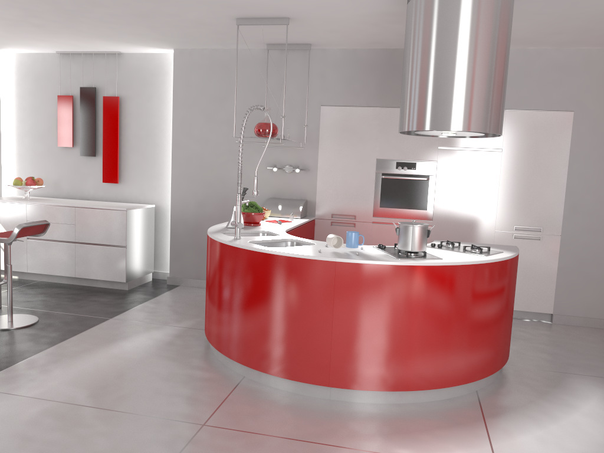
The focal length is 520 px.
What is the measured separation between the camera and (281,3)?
3.91 metres

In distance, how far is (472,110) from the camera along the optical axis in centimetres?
305

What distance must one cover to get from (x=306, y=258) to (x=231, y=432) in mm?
1039

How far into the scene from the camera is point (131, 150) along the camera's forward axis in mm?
6112

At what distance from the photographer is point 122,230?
548 centimetres

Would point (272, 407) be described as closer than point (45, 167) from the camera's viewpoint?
Yes

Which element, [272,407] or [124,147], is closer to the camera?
[272,407]

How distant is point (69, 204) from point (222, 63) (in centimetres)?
222

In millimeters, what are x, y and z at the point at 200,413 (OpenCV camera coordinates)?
(-566, 1049, 2929)

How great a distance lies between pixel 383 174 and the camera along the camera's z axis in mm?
5308

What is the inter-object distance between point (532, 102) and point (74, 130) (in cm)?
507

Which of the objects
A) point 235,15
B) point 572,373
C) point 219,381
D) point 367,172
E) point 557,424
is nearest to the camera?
point 557,424

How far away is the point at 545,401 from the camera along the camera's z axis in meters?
3.30

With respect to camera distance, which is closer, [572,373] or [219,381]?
[219,381]

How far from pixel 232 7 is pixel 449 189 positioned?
2.65 m

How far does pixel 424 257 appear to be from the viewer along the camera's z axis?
3193 millimetres

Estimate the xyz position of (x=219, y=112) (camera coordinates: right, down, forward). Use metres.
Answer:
(-0.89, -1.22, 5.62)

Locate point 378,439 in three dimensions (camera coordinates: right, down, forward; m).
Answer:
(0.40, 1.12, 2.74)

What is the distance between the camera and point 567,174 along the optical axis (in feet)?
16.2

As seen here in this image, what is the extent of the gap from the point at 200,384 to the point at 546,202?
3.64m

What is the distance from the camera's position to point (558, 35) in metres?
4.42

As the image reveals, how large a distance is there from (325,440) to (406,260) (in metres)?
1.10

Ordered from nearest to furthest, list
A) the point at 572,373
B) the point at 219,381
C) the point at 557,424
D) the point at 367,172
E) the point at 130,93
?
1. the point at 557,424
2. the point at 219,381
3. the point at 572,373
4. the point at 367,172
5. the point at 130,93
